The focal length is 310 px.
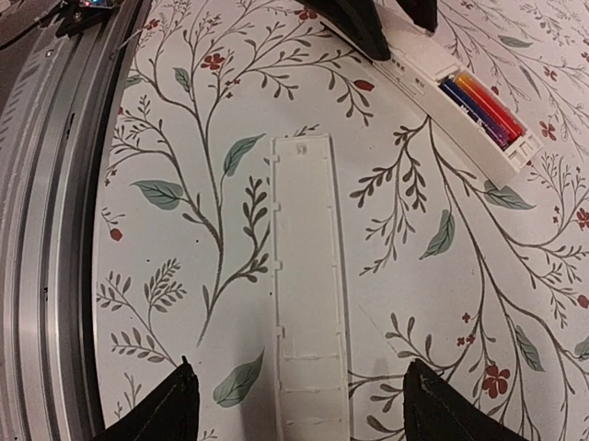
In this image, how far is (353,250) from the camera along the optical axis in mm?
132

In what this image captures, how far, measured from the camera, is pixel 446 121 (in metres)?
0.141

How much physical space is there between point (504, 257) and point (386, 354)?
71 millimetres

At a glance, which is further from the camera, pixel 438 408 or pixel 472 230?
pixel 472 230

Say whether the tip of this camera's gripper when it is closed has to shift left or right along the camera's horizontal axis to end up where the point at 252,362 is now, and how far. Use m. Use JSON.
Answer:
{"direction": "left", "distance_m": 0.019}

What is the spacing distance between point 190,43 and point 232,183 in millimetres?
122

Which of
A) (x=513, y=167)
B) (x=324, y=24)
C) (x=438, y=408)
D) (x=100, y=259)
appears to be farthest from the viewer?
(x=324, y=24)

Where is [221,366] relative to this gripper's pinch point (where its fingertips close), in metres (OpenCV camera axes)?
(-0.033, 0.010, 0.026)

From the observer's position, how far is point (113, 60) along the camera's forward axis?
19.6 cm

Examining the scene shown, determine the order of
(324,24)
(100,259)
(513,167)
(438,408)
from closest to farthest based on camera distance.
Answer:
(438,408) → (513,167) → (100,259) → (324,24)

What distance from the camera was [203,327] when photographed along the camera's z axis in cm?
12.6

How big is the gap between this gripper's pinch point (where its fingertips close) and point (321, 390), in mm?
28

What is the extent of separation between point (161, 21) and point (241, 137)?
0.153 metres

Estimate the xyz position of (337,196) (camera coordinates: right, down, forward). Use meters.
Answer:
(0.019, -0.010, 0.140)

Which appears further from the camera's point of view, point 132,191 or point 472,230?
point 132,191

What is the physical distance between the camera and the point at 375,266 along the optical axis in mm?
128

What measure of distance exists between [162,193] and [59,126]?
123mm

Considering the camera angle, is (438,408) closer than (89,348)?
Yes

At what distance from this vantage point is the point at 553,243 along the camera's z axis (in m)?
0.122

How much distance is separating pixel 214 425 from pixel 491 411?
0.121 meters

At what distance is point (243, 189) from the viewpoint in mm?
146

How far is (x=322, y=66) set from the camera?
6.65 inches

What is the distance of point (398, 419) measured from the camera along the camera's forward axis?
106 mm

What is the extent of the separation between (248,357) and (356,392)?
1.83 inches

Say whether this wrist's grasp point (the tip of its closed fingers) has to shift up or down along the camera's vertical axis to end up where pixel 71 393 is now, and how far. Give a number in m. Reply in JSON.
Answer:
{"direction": "down", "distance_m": 0.042}

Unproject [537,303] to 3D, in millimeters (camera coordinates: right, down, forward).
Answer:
(114, 40, 114)

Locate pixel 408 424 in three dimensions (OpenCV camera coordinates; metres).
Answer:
(0.037, 0.069, 0.084)
